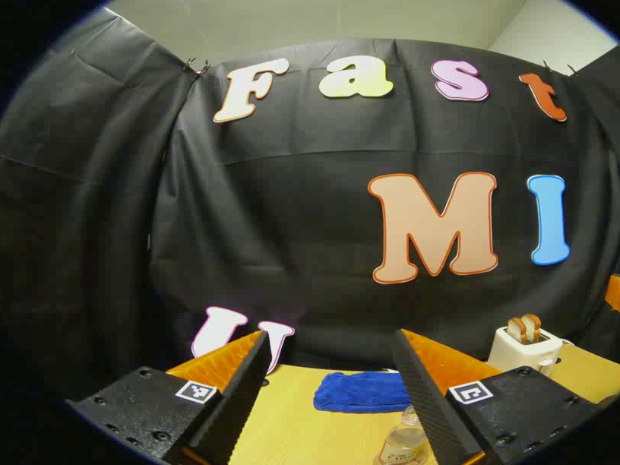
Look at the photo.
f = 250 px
* **camera-to-blue cloth distance:** 421 mm
